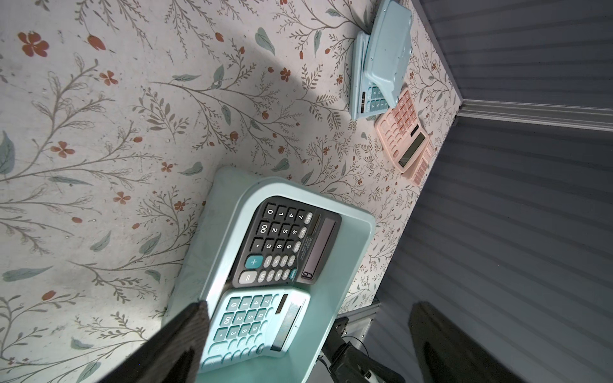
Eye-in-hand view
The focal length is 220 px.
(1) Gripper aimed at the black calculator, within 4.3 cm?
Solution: No
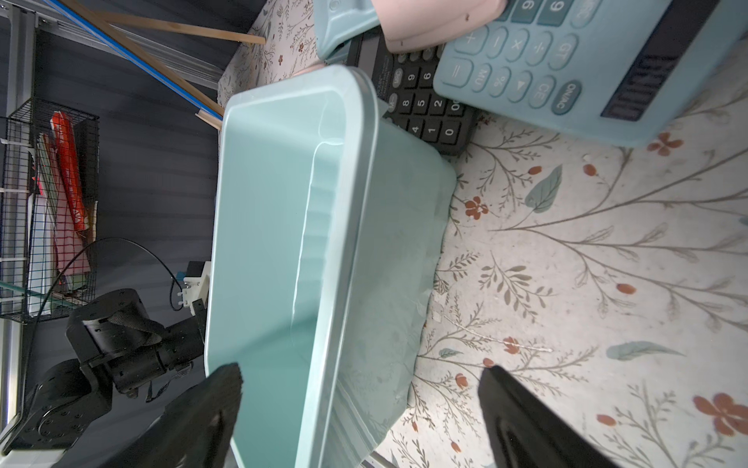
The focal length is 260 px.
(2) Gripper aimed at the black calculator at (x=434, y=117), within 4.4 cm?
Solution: No
